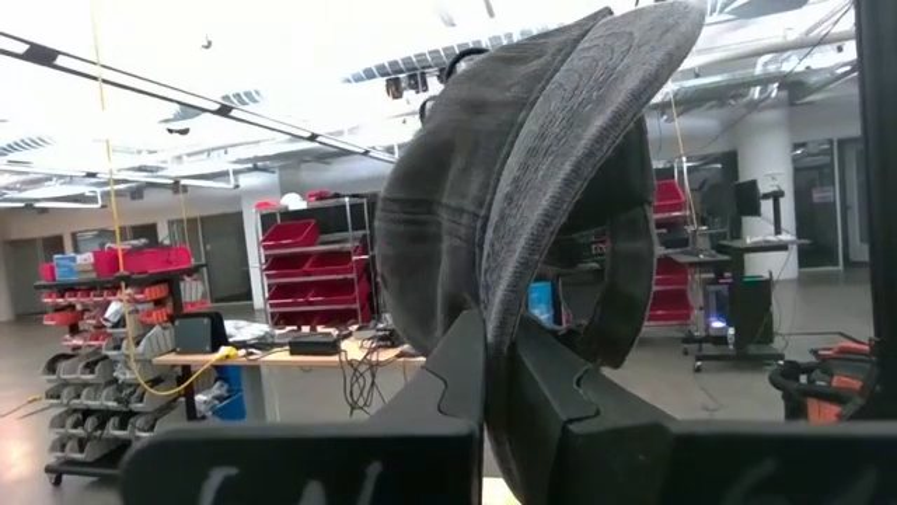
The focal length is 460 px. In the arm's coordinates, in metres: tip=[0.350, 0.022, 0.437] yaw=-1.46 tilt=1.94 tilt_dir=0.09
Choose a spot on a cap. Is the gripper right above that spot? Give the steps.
Cap: at (494, 330)
Going straight down, the gripper lands at: (493, 335)
Error right in the image: about -0.001 m
Error up in the image: about -0.018 m
Image right, in the arm's axes = (cos(yaw), sin(yaw)) = (cos(-1.46), sin(-1.46)) = (0.111, -0.994)
Image up, in the arm's axes = (-sin(yaw), cos(yaw)) = (0.994, 0.111)
Move = error right * image right + error up * image up = -0.001 * (0.111, -0.994) + (-0.018) * (0.994, 0.111) = (-0.018, -0.001) m
New position = tip + move = (0.350, 0.022) + (-0.018, -0.001) = (0.332, 0.021) m
Length of the move = sqrt((-0.018)^2 + (-0.001)^2) = 0.018 m
Lined up (within 0.02 m)? 0.018 < 0.02, so yes
